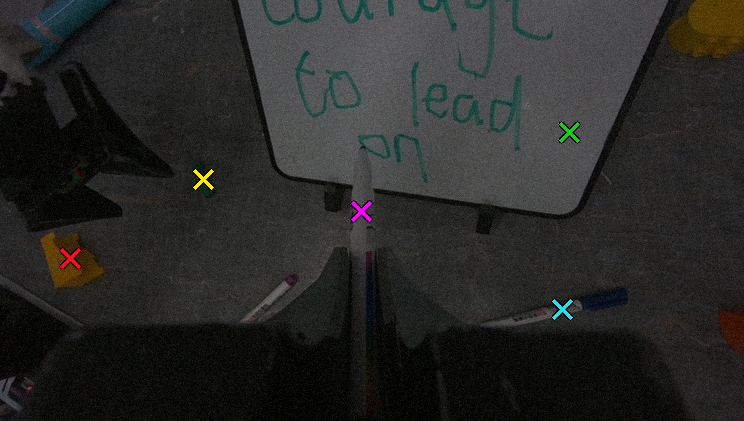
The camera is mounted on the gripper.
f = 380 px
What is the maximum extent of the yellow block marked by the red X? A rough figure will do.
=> 63 mm
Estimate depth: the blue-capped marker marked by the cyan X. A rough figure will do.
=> 344 mm
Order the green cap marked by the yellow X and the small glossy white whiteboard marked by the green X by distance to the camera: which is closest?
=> the small glossy white whiteboard
